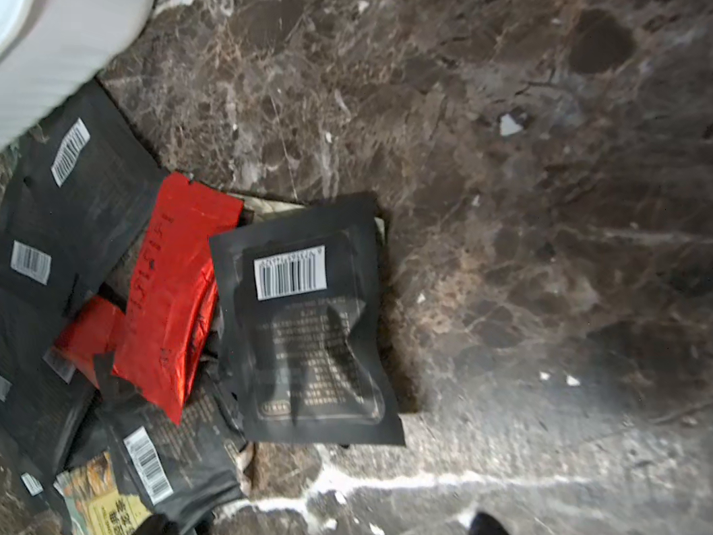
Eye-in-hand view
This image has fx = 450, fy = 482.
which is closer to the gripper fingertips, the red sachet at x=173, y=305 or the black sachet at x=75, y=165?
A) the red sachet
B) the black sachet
A)
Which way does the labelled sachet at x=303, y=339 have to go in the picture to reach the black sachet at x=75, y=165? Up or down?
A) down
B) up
B)
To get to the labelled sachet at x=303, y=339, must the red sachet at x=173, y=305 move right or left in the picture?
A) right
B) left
A)
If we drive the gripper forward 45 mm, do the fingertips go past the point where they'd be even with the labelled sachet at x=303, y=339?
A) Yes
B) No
B)
